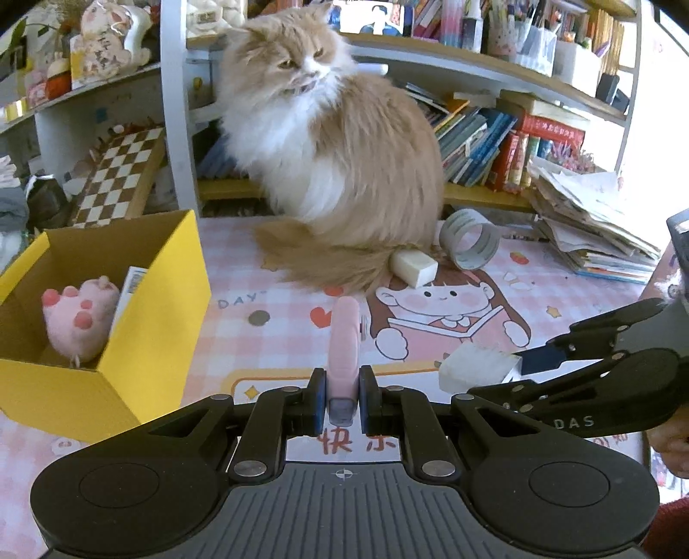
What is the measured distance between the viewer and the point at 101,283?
285 millimetres

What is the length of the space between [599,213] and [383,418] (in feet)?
1.84

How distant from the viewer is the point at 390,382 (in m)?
0.30

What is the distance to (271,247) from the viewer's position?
0.43 meters

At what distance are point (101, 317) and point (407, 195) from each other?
1.237 feet

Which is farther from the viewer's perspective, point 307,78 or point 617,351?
point 307,78

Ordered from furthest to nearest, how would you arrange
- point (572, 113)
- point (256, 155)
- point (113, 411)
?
point (572, 113) → point (256, 155) → point (113, 411)

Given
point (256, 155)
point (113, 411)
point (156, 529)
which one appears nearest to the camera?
point (156, 529)

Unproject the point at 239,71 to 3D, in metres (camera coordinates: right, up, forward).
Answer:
(-0.119, 0.250, 0.278)

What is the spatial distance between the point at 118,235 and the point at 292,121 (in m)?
0.24

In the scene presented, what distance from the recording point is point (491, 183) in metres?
0.64

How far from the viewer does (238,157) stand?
0.37 m

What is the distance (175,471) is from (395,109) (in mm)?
400

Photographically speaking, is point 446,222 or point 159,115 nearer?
point 446,222

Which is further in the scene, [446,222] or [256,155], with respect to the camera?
[446,222]

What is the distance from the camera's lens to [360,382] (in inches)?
4.41

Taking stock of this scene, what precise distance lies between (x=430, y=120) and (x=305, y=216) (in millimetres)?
375

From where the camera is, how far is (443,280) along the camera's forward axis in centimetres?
43.0

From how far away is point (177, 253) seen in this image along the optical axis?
26.6cm

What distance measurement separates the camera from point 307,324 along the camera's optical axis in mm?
349

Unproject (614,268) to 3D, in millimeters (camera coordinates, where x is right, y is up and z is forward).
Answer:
(513, 53, 455)

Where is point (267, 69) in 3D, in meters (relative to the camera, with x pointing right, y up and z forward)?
(-0.086, 0.249, 0.280)

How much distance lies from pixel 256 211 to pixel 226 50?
354 mm
